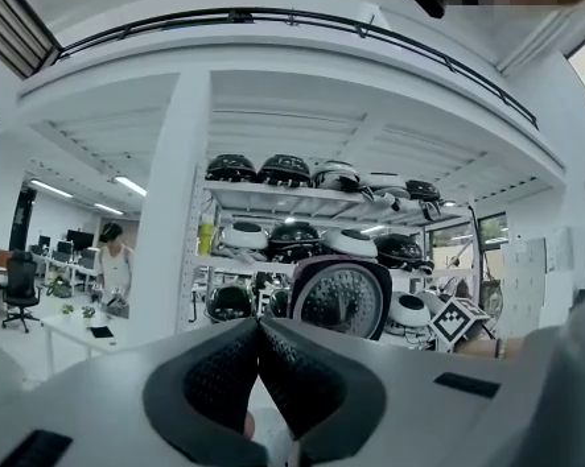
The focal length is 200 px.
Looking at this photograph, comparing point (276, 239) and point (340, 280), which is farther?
point (276, 239)

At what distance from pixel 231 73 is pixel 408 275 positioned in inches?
66.75

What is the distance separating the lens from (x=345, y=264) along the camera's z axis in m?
0.464

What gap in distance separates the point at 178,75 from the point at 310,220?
1.532m

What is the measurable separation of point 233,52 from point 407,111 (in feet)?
4.707

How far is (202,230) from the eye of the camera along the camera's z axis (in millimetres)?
1023

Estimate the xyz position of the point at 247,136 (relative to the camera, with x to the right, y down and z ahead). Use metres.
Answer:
(-0.520, -1.194, 2.244)

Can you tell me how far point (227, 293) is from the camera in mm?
1204

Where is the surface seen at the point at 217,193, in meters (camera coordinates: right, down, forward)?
(-0.456, -0.248, 1.148)

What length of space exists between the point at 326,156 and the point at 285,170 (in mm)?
1878

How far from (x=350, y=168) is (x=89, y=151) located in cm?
387.0

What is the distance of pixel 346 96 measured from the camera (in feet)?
4.399

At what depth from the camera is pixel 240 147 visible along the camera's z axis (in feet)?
8.117

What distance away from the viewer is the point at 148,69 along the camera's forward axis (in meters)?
0.953

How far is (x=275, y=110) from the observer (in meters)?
1.810

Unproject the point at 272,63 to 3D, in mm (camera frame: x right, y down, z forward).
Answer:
(-87, -1143, 1095)

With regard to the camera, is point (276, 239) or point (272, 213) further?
point (272, 213)

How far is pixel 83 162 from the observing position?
81.51 inches

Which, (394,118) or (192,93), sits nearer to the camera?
(192,93)

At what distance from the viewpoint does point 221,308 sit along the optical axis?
109.9 centimetres

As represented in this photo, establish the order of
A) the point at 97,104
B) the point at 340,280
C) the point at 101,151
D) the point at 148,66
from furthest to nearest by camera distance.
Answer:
the point at 101,151, the point at 97,104, the point at 148,66, the point at 340,280

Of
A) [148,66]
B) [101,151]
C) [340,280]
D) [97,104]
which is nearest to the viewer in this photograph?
[340,280]

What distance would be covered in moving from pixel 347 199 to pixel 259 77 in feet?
3.318
